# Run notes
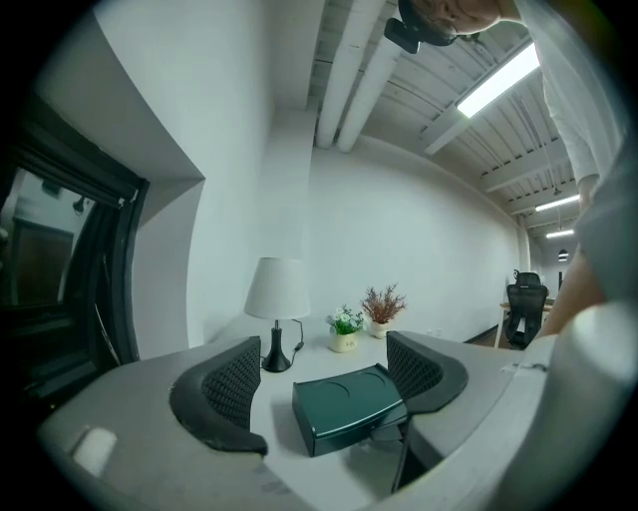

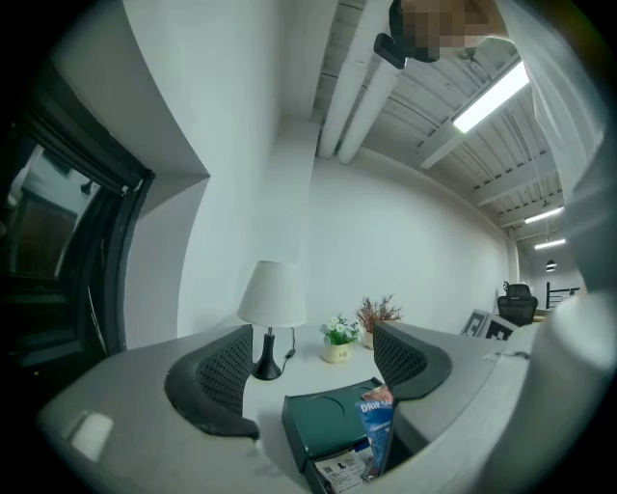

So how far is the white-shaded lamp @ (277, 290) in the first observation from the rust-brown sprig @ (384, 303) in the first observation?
0.6 metres.
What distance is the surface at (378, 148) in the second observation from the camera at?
1.4 metres.
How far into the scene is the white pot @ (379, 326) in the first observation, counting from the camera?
0.7 metres.
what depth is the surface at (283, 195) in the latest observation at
1.0 metres.
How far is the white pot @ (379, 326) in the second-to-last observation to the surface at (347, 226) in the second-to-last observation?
0.9 metres.
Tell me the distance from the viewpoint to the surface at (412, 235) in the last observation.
1.4 metres.
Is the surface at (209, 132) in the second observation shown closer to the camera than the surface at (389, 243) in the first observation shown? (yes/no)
Yes.
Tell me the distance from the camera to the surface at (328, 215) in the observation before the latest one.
1.3 metres.
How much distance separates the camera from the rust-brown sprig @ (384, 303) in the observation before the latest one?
0.7 metres.
